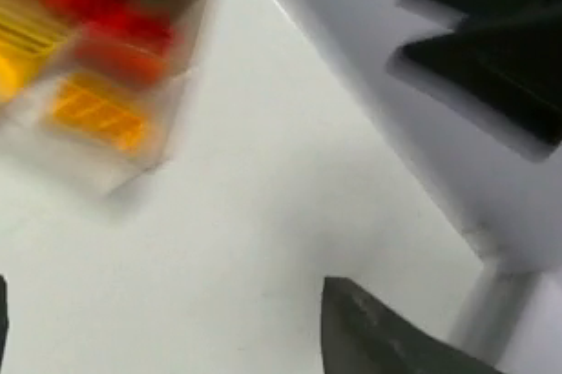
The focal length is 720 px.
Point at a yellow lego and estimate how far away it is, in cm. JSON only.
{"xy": [95, 108], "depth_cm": 46.6}
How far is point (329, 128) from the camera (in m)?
0.622
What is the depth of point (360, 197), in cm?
61.0
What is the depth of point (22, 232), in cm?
43.8
